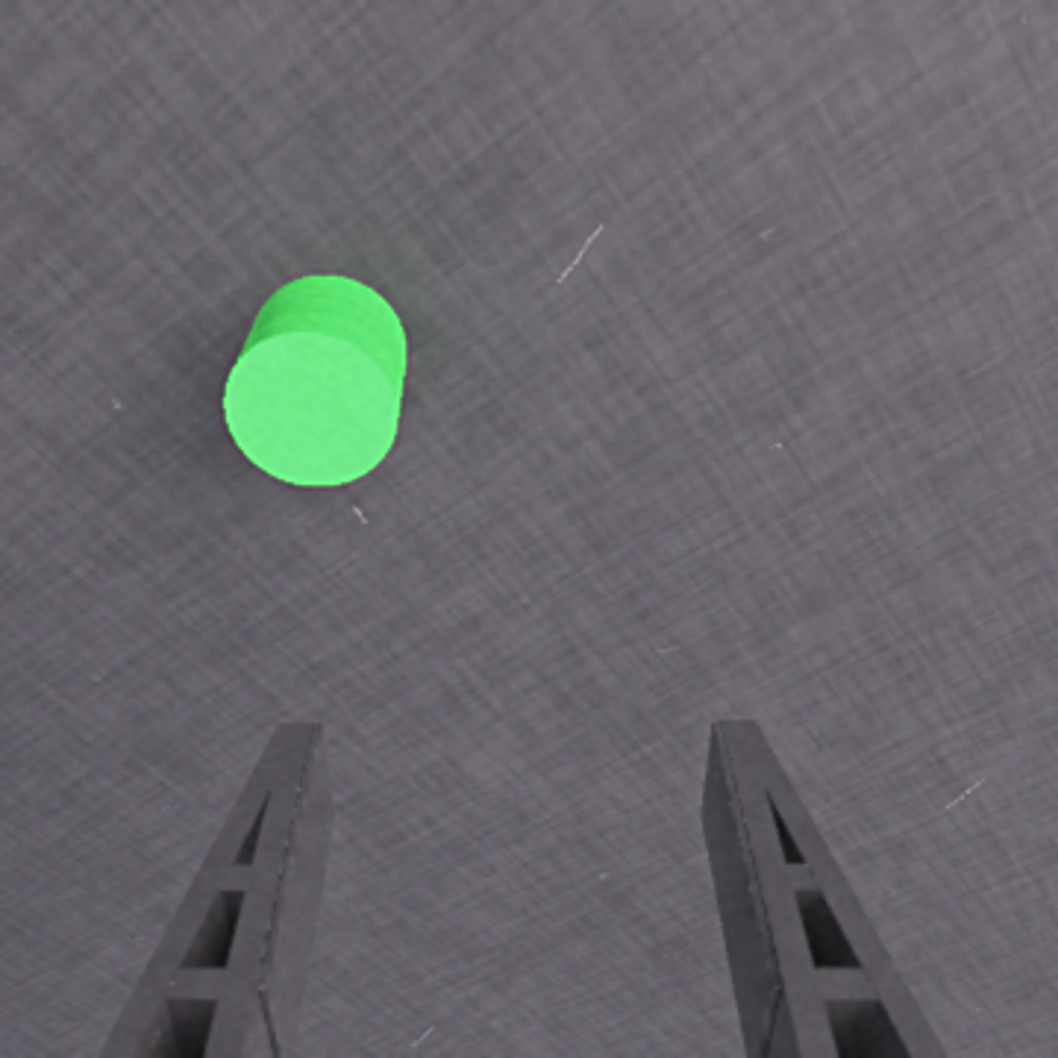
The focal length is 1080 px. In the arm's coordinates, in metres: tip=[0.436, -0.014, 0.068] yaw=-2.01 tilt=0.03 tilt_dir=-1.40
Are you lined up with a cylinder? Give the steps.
Cylinder: pixel (318, 383)
Where the gripper would land: (501, 385)
Offset right in the image: about -0.031 m
Offset up in the image: about 0.013 m
Image right, in the arm's axes = (cos(yaw), sin(yaw)) = (cos(-2.01), sin(-2.01)) = (-0.425, -0.905)
Image up, in the arm's axes = (-sin(yaw), cos(yaw)) = (0.905, -0.425)
Move = offset right * image right + offset up * image up = -0.031 * (-0.425, -0.905) + 0.013 * (0.905, -0.425) = (0.025, 0.023) m
New position = tip + move = (0.436, -0.014) + (0.025, 0.023) = (0.461, 0.009) m
Distance to move = sqrt(0.025^2 + 0.023^2) = 0.034 m
Lined up (within 0.02 m)? 0.034 >= 0.02, so no
